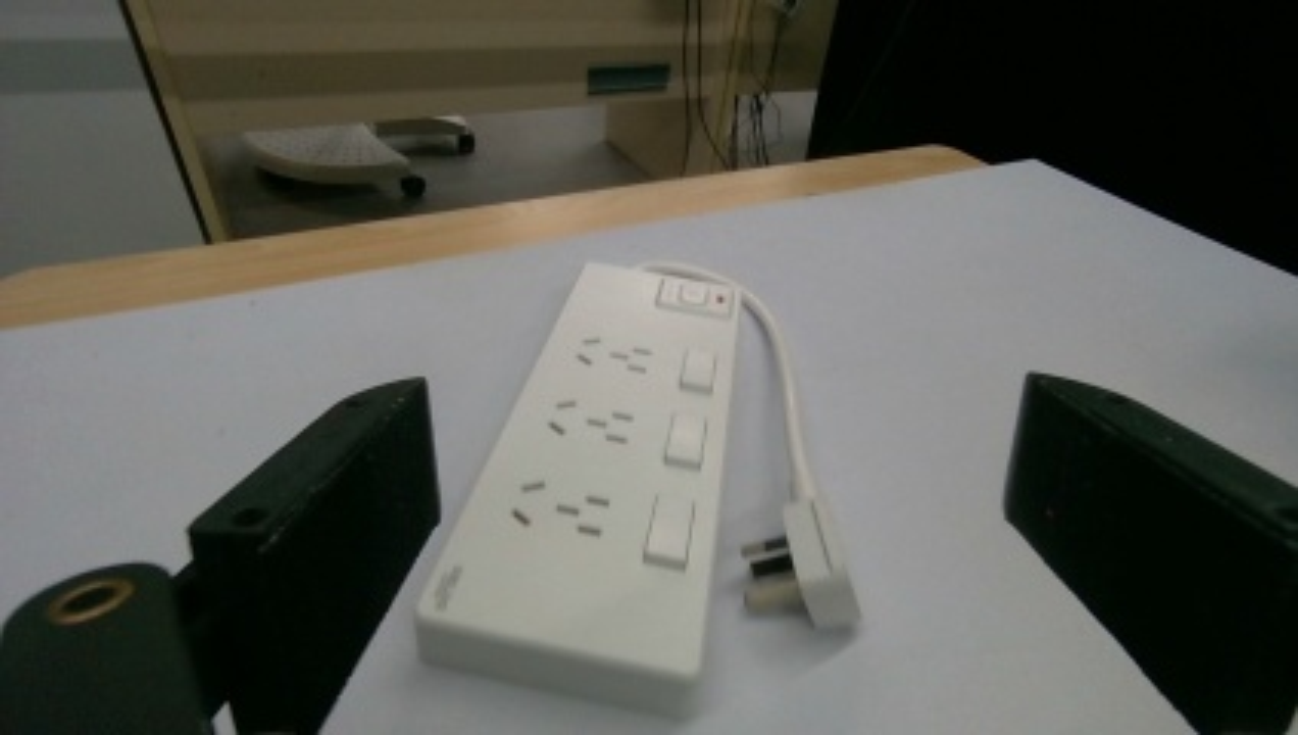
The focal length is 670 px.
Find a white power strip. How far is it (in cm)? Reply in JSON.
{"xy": [570, 583], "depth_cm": 20.4}
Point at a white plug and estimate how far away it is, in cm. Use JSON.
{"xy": [800, 561], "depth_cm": 21.2}
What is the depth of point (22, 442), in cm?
25.4
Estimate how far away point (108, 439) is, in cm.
26.0
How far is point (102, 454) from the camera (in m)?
0.253
